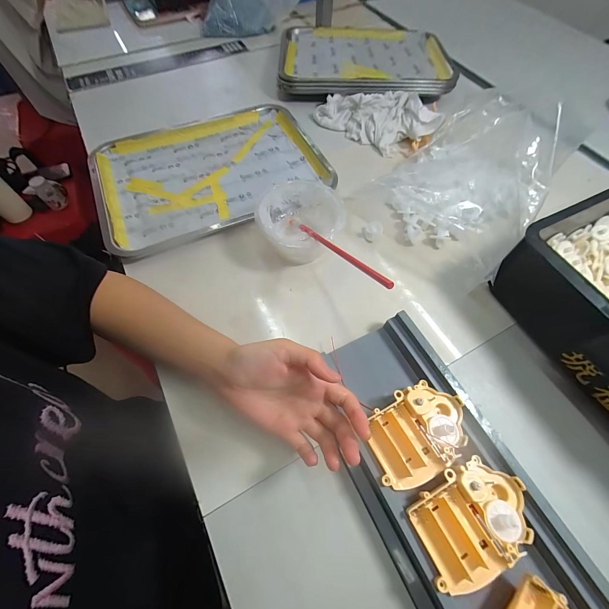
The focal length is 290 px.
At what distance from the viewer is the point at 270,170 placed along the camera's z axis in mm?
483

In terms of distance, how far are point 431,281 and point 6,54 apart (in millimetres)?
1269

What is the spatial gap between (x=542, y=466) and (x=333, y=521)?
0.22 meters

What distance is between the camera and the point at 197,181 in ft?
1.54

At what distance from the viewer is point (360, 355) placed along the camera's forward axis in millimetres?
346

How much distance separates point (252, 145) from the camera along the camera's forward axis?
503 mm

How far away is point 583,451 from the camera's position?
0.30 m

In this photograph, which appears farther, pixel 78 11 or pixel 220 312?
pixel 78 11

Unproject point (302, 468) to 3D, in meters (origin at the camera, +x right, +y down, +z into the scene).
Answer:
(-0.002, 0.165, 0.286)

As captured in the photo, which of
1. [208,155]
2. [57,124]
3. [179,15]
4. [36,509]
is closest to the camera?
[36,509]

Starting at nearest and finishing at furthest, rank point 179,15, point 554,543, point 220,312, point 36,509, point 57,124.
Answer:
point 36,509 < point 554,543 < point 220,312 < point 179,15 < point 57,124

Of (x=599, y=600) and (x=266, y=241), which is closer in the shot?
(x=599, y=600)

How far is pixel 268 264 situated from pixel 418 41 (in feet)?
2.19

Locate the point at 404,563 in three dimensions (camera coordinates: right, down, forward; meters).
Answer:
(0.085, 0.222, 0.244)

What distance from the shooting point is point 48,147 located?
91.5 centimetres

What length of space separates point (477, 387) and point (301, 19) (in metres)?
1.01

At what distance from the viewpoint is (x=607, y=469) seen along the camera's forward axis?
28.8cm

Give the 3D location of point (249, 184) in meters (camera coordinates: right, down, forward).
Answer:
(-0.090, -0.195, 0.466)

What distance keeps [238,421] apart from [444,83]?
2.240 ft

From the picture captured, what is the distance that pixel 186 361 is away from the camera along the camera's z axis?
281 millimetres

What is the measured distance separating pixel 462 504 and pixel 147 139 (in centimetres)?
66.1

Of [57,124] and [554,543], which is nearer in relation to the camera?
[554,543]

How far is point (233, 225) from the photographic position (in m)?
0.42
